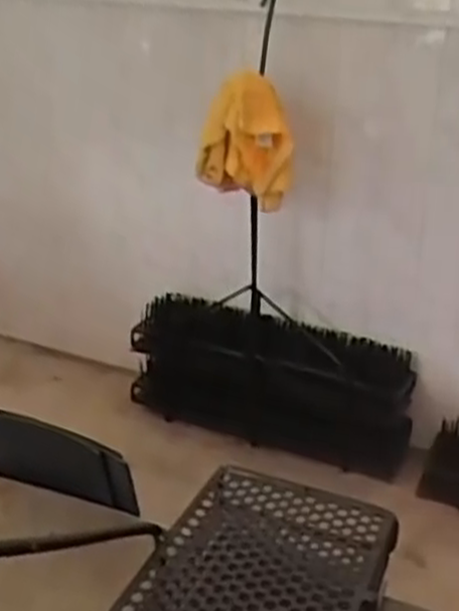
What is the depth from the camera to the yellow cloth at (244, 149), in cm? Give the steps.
Opposite edges: (260, 75), (261, 211)
Actual size across the view ≈ 23.1 cm
Size in the image = √((261 - 260)² + (211 - 75)²) = 136 px
Focal length ≈ 810 px
Depth = focal length × actual size / size in the image = 810 × 23.1 / 136 = 137.6 cm
